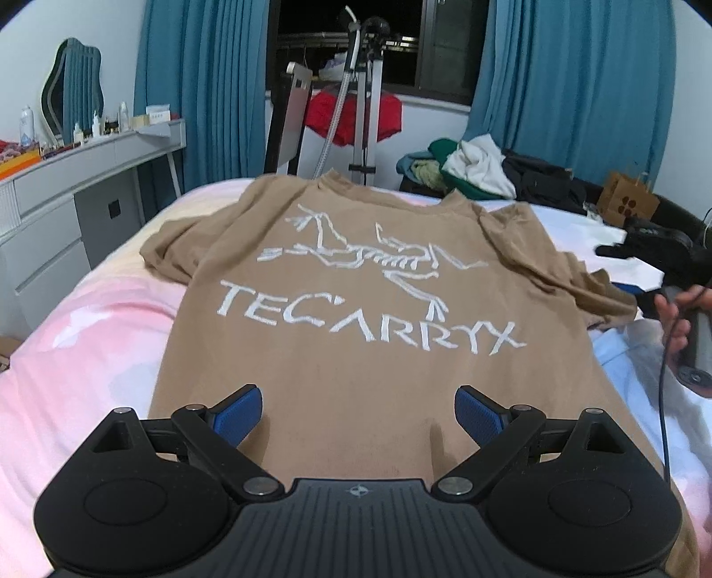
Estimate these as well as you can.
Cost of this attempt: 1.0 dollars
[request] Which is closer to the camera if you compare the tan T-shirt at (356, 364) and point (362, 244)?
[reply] It looks like the tan T-shirt at (356, 364) is nearer.
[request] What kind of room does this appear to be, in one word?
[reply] Bedroom
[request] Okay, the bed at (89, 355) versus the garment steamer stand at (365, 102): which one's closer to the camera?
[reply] Going with the bed.
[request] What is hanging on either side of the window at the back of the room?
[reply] Blue curtains are hanging there.
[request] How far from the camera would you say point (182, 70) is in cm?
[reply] About 126.6 cm.
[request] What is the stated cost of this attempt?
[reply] The stated cost is 1.0 dollars.
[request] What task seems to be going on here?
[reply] Laying out or folding a shirt
